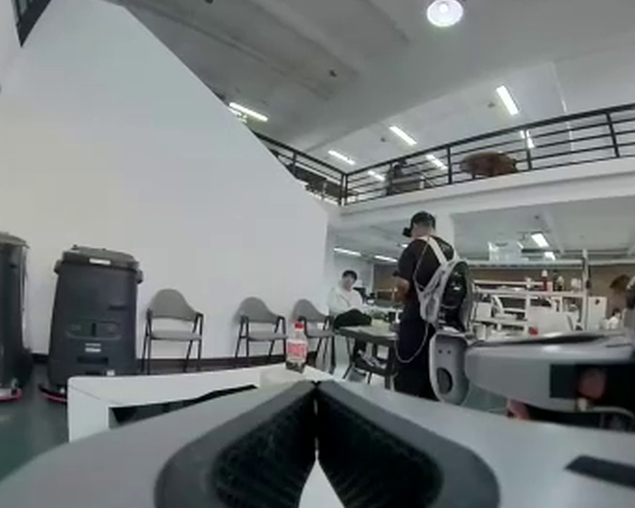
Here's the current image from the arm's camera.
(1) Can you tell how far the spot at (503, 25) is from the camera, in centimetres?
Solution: 369.5 cm
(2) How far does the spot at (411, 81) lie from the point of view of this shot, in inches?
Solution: 209.9 in
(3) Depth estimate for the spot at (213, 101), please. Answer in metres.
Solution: 2.786 m
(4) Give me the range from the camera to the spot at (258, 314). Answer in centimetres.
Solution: 304.8 cm
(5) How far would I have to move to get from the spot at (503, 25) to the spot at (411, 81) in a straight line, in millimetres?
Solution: 2149 mm
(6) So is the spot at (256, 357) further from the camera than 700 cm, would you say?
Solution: no
